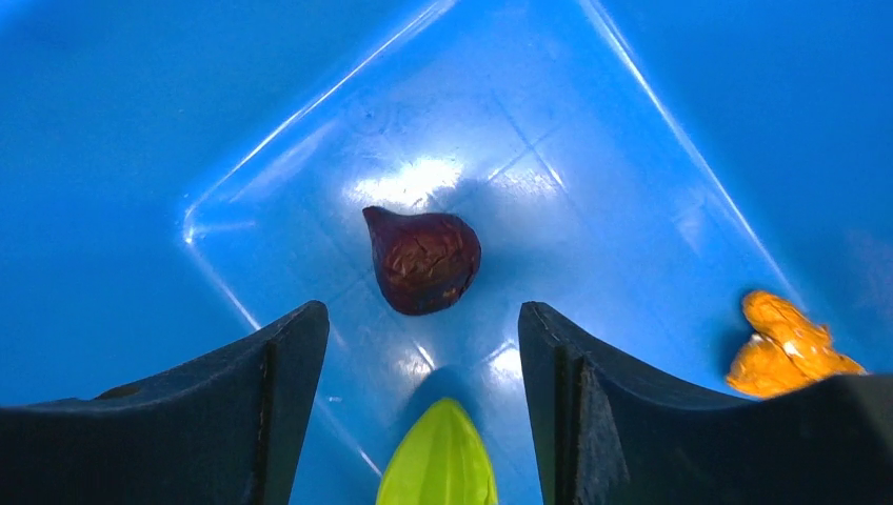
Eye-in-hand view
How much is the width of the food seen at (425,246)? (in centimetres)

about 4.6 cm

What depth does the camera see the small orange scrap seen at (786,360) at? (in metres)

about 0.220 m

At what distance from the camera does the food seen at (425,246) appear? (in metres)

about 0.189 m

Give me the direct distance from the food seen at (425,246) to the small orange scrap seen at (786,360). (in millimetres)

about 185 mm

